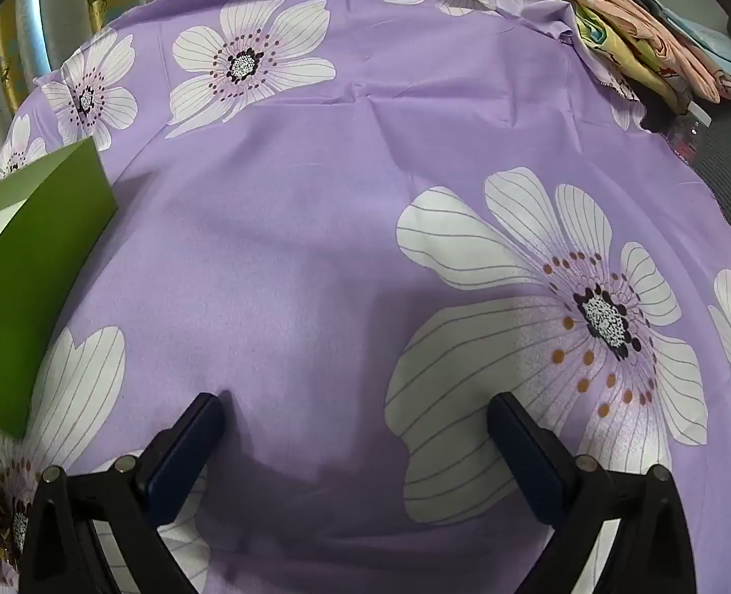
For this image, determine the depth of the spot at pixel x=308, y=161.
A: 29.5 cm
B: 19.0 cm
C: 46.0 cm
B: 19.0 cm
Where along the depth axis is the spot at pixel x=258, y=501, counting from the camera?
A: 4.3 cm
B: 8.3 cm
B: 8.3 cm
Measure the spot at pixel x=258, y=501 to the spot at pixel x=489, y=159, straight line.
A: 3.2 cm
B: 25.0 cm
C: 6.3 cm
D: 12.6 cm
B: 25.0 cm
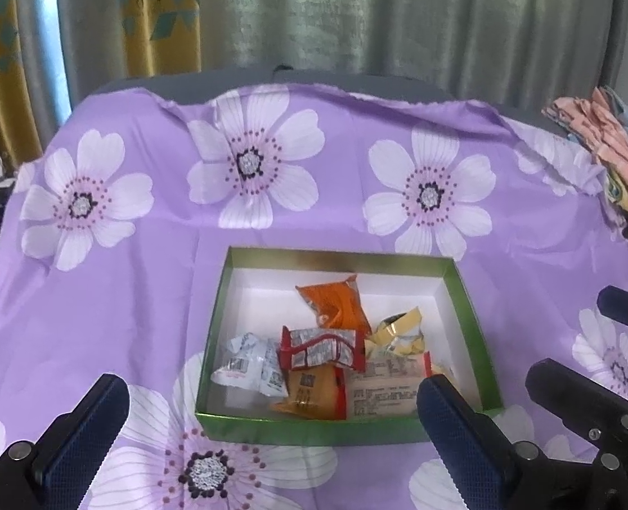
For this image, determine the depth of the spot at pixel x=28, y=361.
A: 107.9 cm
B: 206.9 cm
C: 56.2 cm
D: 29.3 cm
D: 29.3 cm
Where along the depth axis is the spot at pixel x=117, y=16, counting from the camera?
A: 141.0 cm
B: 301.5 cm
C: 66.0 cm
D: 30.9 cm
C: 66.0 cm
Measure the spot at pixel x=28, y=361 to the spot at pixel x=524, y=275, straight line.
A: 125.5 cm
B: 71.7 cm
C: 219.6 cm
B: 71.7 cm
